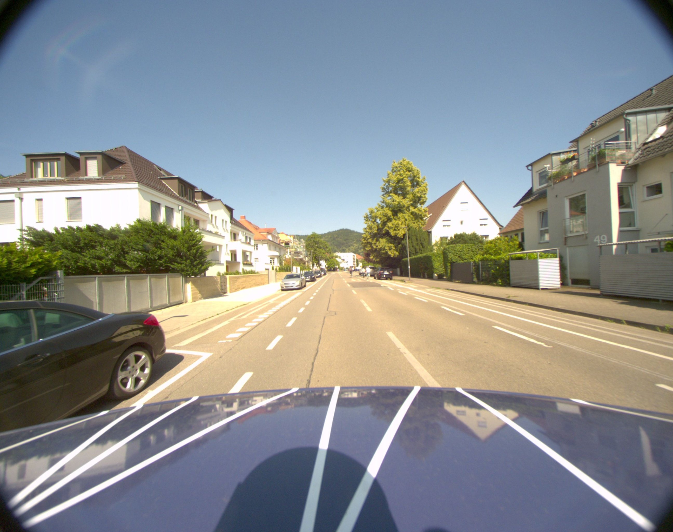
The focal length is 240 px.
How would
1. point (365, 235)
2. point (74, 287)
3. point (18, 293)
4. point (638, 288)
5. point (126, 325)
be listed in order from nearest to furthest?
point (126, 325) < point (18, 293) < point (74, 287) < point (638, 288) < point (365, 235)

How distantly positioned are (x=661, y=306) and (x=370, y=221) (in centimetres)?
3439

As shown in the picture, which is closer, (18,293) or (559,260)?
(18,293)

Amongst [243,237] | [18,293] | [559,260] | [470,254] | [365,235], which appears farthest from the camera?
[365,235]

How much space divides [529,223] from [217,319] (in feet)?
73.5

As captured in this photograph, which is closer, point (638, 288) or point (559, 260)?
point (638, 288)

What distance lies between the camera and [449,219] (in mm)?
39372

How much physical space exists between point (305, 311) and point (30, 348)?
731 cm

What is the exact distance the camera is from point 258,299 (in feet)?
49.3

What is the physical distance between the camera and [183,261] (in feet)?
39.6

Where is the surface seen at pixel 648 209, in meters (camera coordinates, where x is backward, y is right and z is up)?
(-11.38, 14.98, 2.83)

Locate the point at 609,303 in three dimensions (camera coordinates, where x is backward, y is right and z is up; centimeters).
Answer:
(-872, 1002, -128)

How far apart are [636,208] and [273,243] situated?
5302 cm

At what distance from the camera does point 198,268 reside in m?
12.6

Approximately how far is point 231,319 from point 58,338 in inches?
256

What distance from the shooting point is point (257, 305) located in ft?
39.8

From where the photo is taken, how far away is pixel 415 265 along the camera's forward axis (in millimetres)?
29814

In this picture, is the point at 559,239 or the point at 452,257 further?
the point at 452,257

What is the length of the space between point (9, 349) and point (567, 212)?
21.0 metres

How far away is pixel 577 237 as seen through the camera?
1343 cm

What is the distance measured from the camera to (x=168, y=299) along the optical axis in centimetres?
1133

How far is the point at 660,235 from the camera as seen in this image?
1100 centimetres

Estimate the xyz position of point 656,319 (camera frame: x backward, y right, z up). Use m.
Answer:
(-6.54, 8.81, -1.41)
